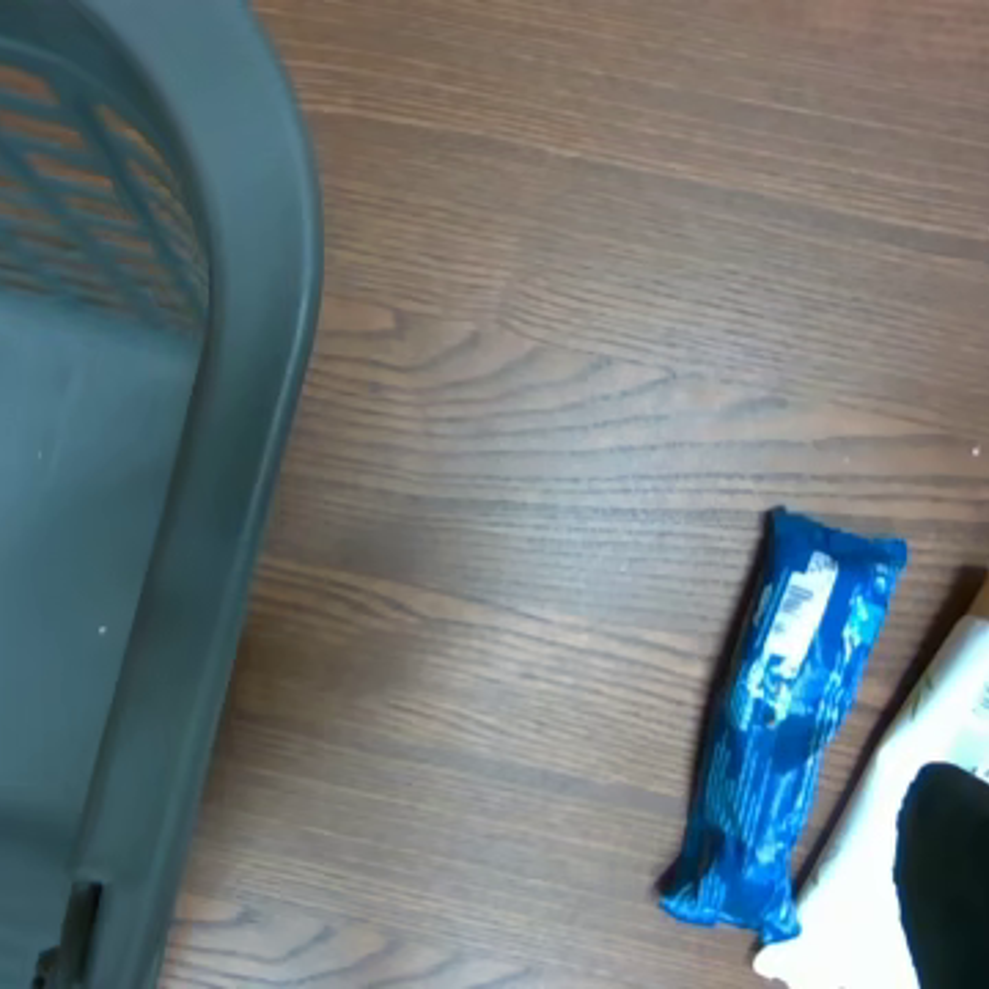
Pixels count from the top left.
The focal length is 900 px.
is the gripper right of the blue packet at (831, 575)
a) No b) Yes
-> a
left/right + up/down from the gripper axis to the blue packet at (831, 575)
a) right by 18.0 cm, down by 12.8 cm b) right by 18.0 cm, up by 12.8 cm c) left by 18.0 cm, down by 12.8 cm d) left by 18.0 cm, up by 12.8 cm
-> a
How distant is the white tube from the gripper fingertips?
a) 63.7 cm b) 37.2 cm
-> b
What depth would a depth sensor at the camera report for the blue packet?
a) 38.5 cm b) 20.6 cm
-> a
